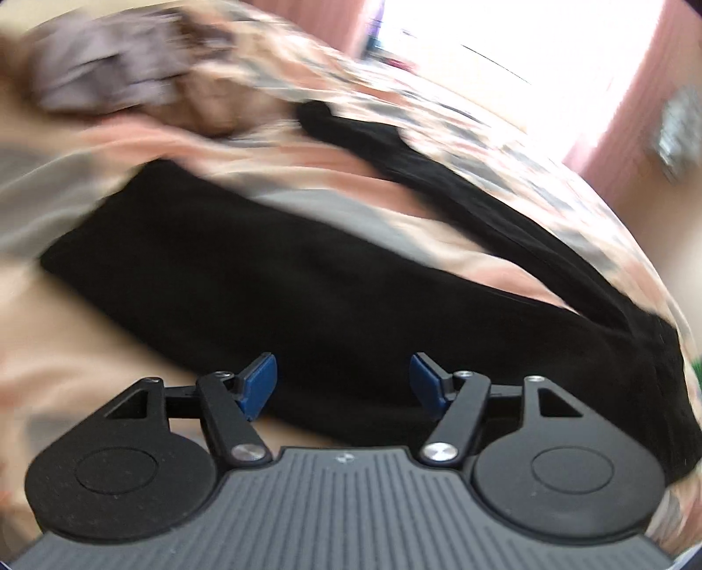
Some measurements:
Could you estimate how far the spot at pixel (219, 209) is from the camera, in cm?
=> ~23.7cm
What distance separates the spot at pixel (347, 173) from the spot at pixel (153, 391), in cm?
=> ~35.6cm
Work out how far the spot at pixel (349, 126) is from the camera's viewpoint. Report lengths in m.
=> ~0.448m
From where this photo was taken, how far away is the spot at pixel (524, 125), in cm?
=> ~229.2cm
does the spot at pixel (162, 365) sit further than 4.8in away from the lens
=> Yep
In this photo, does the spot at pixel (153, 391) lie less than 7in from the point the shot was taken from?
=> Yep
